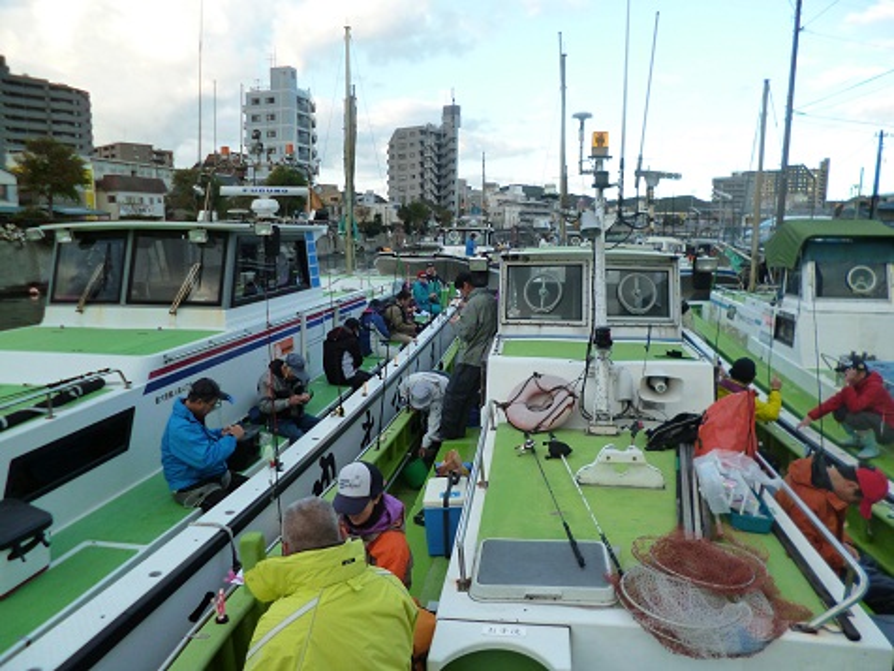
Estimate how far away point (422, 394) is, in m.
5.130
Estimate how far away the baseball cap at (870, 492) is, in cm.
320.0
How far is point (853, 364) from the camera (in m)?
5.080
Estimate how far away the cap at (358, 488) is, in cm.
252.0
